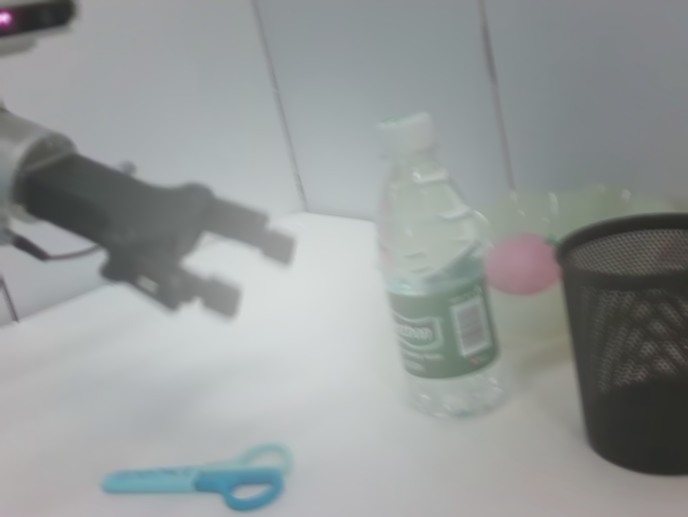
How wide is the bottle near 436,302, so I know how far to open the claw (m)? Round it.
A gripper closing on the bottle near 436,302 needs an opening of about 0.06 metres.
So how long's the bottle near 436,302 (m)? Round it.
The maximum extent of the bottle near 436,302 is roughly 0.18 metres.
